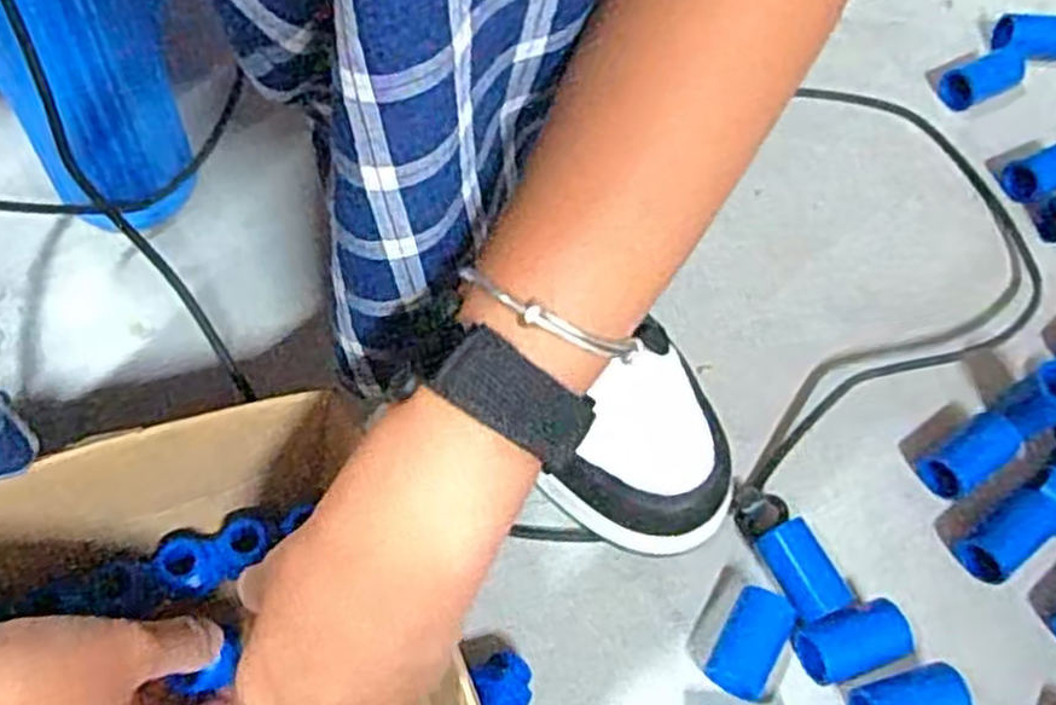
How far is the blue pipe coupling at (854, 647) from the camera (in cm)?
42.4
